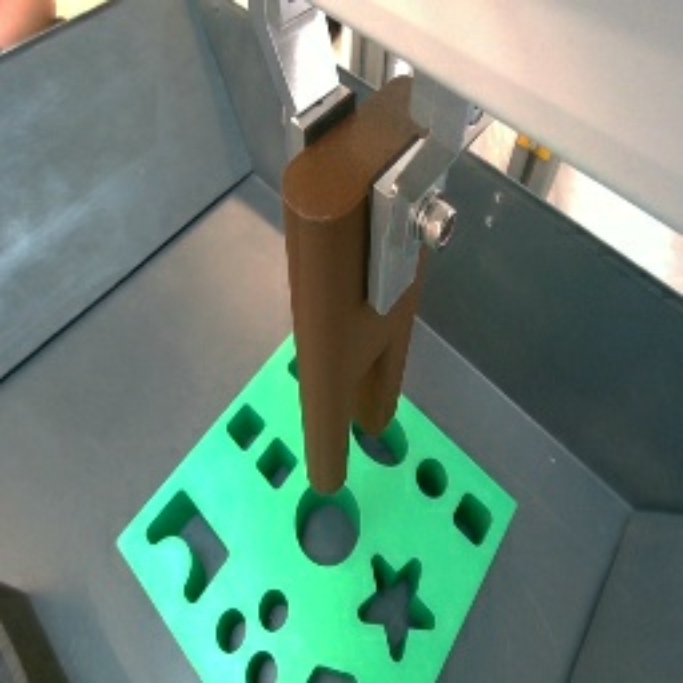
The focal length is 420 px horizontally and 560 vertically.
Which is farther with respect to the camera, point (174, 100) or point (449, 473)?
point (174, 100)

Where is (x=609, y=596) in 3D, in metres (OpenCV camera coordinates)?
(0.236, 0.164, 0.352)

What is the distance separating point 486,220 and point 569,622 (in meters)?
0.276

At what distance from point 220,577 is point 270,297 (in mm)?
253

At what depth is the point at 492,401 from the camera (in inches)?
17.47

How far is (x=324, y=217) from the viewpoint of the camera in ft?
0.363

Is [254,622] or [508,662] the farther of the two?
[508,662]

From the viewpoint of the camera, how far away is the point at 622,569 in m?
0.360

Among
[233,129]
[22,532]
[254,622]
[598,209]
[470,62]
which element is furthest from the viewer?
[233,129]

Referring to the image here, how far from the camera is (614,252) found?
329 mm

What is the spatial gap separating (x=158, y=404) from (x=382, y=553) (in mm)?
259

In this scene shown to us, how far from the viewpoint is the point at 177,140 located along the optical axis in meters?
0.520

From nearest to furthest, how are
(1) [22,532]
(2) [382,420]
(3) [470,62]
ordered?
(3) [470,62]
(2) [382,420]
(1) [22,532]

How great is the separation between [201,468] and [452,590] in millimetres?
216

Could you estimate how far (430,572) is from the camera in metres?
0.322

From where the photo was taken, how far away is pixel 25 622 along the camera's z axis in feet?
1.071

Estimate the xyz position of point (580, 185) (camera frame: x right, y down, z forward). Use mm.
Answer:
(304, -144, 509)

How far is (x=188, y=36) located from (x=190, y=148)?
0.325 ft

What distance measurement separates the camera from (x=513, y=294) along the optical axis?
39.9 cm

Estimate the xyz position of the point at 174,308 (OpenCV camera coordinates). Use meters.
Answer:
(-0.187, -0.029, 0.489)

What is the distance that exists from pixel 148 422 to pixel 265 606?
193 mm

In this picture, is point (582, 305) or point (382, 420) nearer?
point (382, 420)

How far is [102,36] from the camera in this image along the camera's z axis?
1.478ft
